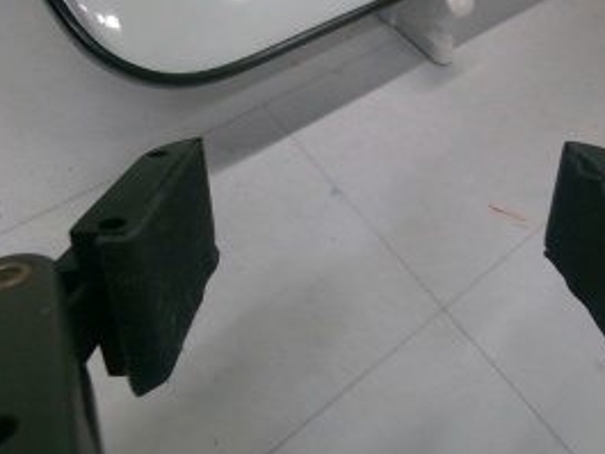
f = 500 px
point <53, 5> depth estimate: 124 millimetres
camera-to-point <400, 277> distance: 145 millimetres
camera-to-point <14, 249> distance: 144 millimetres
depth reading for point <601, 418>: 126 millimetres
